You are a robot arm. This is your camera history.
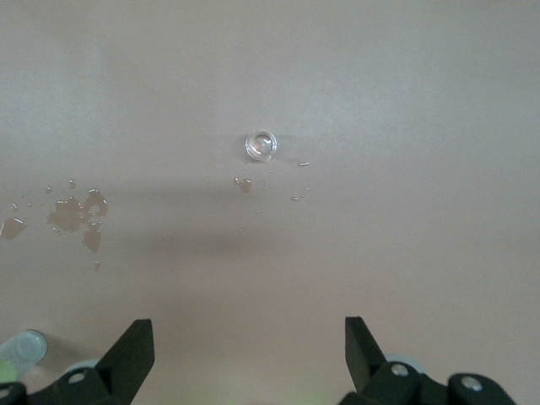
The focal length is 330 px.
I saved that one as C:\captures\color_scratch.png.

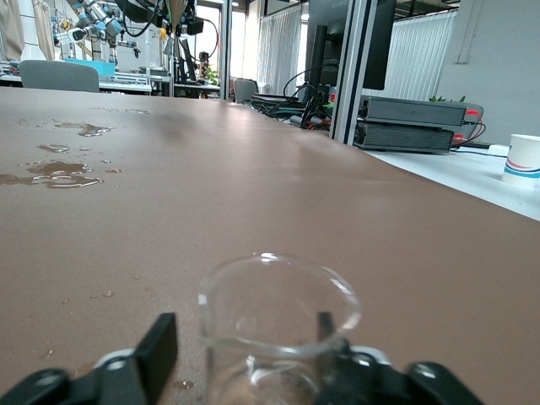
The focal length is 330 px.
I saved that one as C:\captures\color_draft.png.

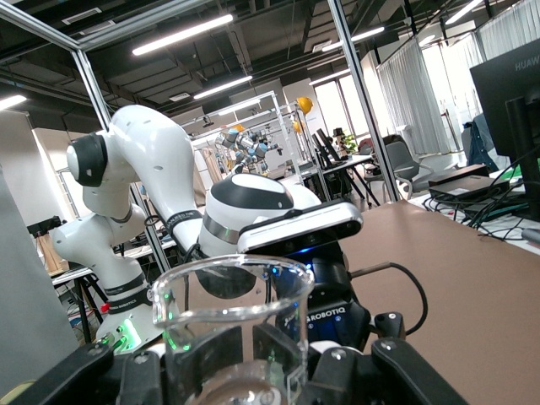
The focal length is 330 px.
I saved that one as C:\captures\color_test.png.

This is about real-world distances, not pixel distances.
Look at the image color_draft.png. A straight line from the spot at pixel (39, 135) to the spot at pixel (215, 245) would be 488 millimetres long.
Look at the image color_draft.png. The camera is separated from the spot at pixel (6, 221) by 261 millimetres.
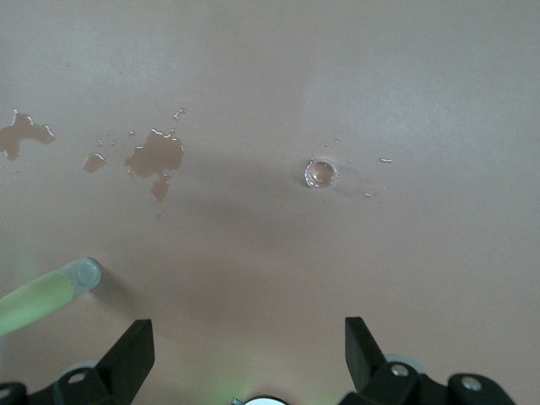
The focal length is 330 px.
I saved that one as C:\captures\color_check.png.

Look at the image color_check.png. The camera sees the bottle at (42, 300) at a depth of 576 millimetres.
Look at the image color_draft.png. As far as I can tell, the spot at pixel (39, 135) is 555 millimetres from the camera.
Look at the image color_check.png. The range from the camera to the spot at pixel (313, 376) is 662 millimetres.
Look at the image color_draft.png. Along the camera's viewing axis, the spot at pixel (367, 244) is 281 millimetres out.
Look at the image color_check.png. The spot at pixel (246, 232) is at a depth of 634 millimetres.
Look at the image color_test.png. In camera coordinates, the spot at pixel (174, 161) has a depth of 541 millimetres.
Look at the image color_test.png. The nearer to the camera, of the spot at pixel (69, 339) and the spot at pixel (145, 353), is the spot at pixel (145, 353).
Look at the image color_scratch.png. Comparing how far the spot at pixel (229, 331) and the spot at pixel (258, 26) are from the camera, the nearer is the spot at pixel (258, 26).
